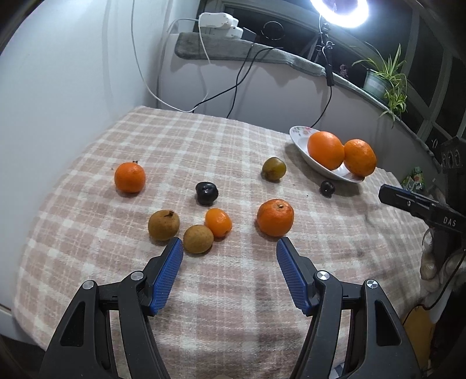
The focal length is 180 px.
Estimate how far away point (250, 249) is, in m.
0.17
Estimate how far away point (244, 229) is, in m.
0.18
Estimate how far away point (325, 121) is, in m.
0.50
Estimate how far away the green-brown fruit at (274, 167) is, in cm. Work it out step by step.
Physical size ≈ 3.6 cm
Edges: (266, 180), (280, 159)
Size in the image = √((280 - 266)² + (180 - 159)²) = 25 px
Depth = focal length × physical size / size in the image = 180 × 3.6 / 25 = 25.9 cm
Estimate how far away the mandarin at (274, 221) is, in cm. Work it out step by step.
Physical size ≈ 3.9 cm
Edges: (271, 237), (279, 198)
Size in the image = √((279 - 271)² + (237 - 198)²) = 40 px
Depth = focal length × physical size / size in the image = 180 × 3.9 / 40 = 17.6 cm
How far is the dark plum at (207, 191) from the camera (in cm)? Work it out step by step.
Physical size ≈ 2.6 cm
Edges: (207, 181), (207, 206)
Size in the image = 206 - 181 = 25 px
Depth = focal length × physical size / size in the image = 180 × 2.6 / 25 = 18.7 cm
